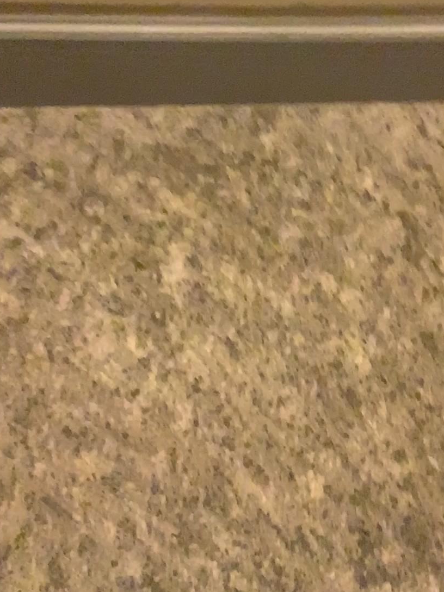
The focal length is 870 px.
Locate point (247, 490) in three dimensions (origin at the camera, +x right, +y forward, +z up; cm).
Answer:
(6, 185, -40)

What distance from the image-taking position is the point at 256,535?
177 cm

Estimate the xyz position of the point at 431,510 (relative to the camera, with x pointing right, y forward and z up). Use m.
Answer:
(0.44, 1.82, -0.45)

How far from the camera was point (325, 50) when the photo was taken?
297cm

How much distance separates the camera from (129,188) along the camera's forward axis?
2675 mm

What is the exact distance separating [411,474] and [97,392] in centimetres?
73

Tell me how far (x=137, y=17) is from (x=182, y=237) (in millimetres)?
842

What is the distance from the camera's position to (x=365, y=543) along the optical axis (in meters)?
1.76

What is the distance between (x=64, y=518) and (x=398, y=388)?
826 millimetres

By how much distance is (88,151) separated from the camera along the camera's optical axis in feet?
9.24

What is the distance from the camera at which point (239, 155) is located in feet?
9.32

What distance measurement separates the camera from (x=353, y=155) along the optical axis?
2.88m

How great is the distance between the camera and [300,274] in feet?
7.86

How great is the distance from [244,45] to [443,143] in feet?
2.54

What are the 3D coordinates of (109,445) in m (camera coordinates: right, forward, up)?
(-0.24, 1.92, -0.32)

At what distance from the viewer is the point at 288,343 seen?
2.18 metres
